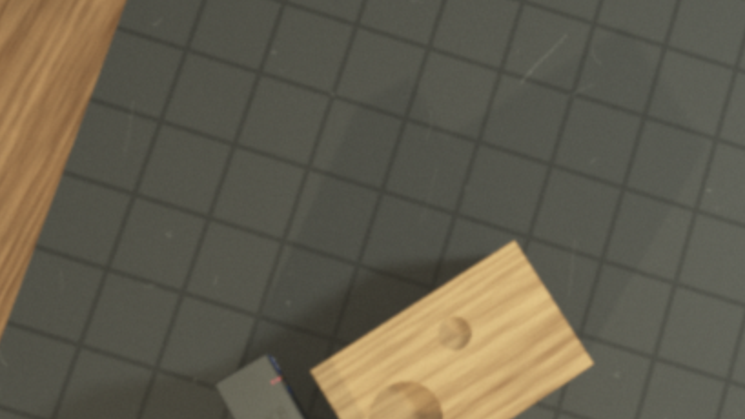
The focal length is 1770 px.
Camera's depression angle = 83 deg
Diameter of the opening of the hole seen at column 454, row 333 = 1.7 cm
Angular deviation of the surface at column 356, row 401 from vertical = 90 deg
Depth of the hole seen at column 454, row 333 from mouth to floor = 0.4 cm
